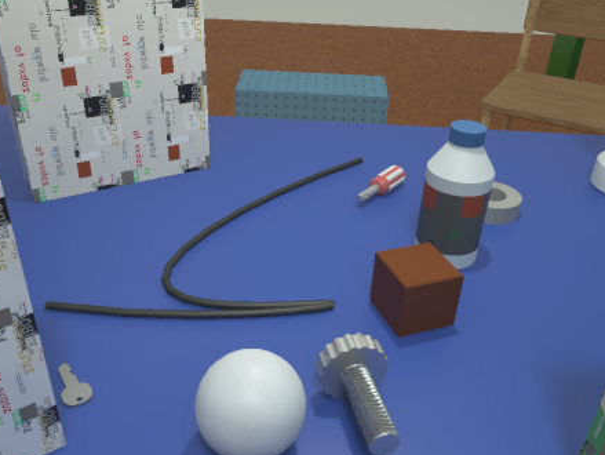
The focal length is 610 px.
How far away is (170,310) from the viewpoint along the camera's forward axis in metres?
0.48

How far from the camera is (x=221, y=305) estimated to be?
0.49 metres

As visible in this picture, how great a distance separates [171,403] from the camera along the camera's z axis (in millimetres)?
411

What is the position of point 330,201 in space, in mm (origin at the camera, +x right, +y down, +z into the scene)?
(30, -27, 662)

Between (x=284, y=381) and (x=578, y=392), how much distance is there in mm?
224

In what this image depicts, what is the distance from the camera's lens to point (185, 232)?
1.962 ft

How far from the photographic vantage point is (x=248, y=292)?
0.52 m

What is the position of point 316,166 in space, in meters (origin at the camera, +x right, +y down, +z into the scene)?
(0.016, -0.073, 0.738)

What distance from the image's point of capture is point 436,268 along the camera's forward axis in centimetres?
47.2

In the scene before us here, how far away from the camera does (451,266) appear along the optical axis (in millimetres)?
475

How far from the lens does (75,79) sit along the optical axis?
1.960 ft

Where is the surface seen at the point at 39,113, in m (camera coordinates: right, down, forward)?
(-0.255, -0.110, 0.595)

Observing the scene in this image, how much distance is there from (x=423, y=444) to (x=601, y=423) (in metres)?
0.11

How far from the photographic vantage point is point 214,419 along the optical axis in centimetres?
34.1
